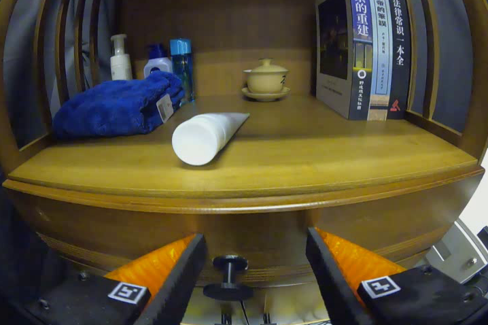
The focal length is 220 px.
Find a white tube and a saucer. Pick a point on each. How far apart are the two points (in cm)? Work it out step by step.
White tube: at (203, 133), depth ≈ 16.4 cm
Saucer: at (264, 97), depth ≈ 40.6 cm
Gap in the image plane ≈ 11.2 cm
Depth gap = 40.6 − 16.4 = 24.2 cm
Straight-line distance = √(gap in the image plane² + depth gap²) = √(11.2² + 24.2²) = 26.7 cm
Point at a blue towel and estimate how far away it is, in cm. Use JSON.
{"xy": [113, 109], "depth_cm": 23.6}
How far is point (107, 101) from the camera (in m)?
0.25
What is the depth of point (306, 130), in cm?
25.6
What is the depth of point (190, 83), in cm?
42.3
